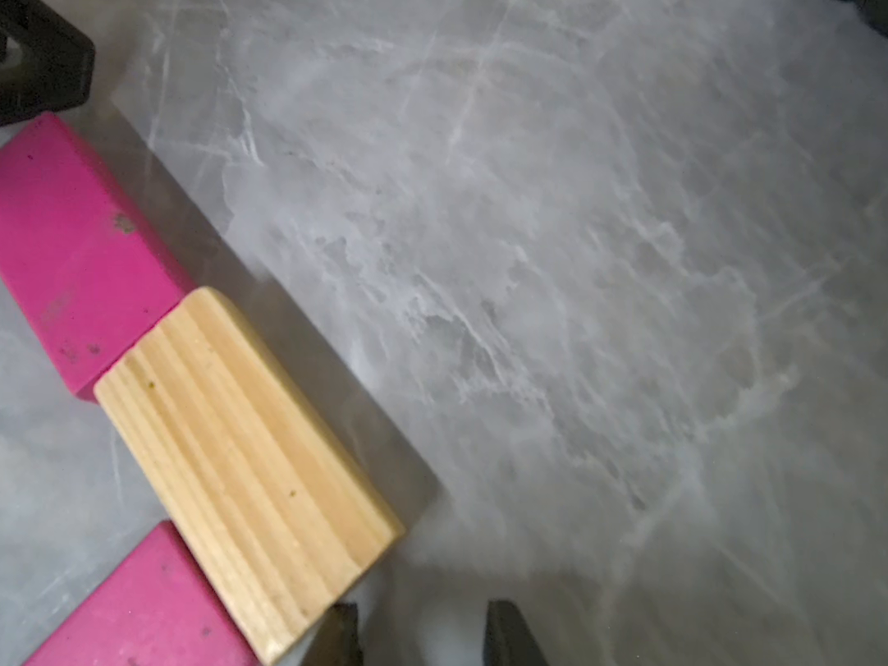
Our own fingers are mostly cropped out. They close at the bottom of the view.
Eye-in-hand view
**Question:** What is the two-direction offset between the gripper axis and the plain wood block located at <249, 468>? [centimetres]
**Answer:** Move 3.1 centimetres left and 2.1 centimetres up.

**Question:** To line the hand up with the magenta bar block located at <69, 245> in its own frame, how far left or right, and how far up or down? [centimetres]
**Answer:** Go 7.4 centimetres left and 4.8 centimetres up.

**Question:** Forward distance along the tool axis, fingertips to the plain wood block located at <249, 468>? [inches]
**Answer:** Something like 0.6 inches.

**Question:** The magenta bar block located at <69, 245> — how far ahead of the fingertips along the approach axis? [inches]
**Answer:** 1.9 inches.

